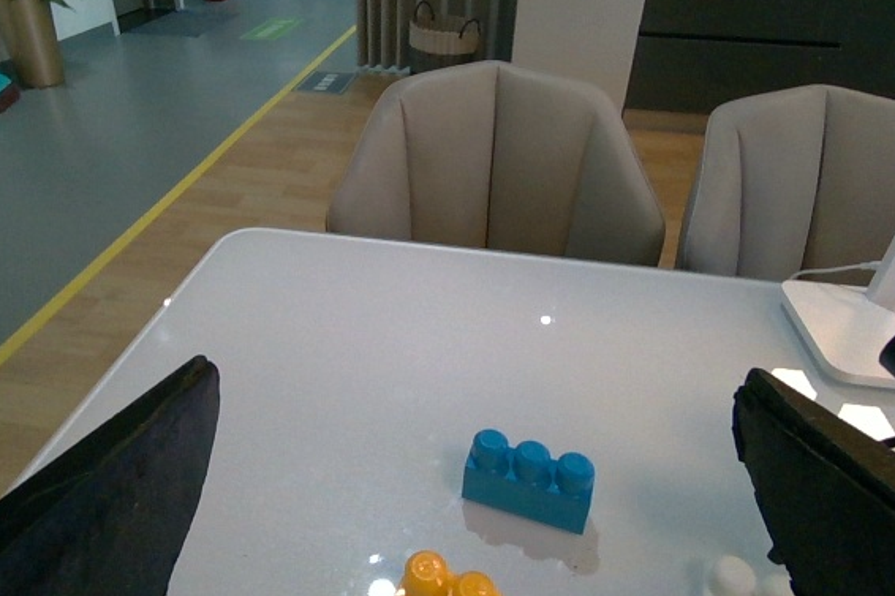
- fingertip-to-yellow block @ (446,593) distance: 0.331 meters
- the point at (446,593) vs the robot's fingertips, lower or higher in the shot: lower
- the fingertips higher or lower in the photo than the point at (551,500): higher
